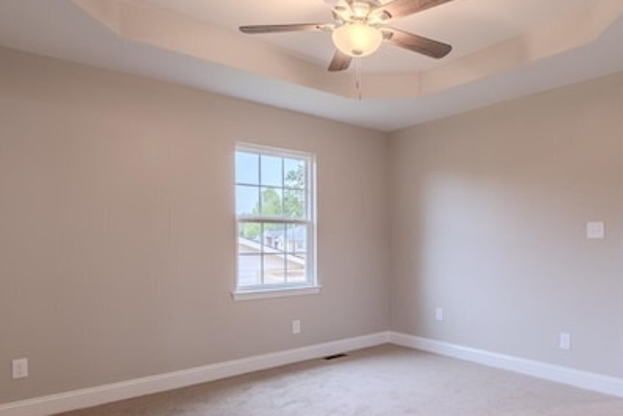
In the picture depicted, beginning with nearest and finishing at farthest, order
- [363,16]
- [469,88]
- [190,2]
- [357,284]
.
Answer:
[363,16] → [190,2] → [469,88] → [357,284]

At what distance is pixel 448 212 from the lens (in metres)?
4.62

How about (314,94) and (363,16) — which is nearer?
(363,16)

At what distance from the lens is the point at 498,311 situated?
4.06 m

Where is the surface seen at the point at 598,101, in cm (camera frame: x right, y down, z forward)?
(227, -84, 345)

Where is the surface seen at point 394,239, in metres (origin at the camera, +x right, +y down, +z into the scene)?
(0.98, 0.37, 5.25)

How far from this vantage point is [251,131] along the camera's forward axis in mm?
4387

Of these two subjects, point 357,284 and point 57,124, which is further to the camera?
point 357,284

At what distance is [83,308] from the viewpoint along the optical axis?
3535 mm

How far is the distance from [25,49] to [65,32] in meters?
0.49

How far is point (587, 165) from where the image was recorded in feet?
11.4

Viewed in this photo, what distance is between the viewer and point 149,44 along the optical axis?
3.23 meters

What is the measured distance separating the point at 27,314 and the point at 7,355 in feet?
0.90

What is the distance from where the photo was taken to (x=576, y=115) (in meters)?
3.58

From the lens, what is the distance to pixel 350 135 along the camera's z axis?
200 inches

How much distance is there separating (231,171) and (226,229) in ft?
1.68

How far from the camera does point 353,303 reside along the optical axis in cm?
497

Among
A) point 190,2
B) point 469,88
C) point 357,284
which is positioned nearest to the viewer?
point 190,2

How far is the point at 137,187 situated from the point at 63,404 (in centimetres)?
161

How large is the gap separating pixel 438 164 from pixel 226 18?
2517 millimetres

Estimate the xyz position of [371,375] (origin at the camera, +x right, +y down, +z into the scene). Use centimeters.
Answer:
(53, 146, 389)

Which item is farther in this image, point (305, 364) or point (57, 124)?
point (305, 364)

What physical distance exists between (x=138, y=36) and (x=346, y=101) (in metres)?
1.75
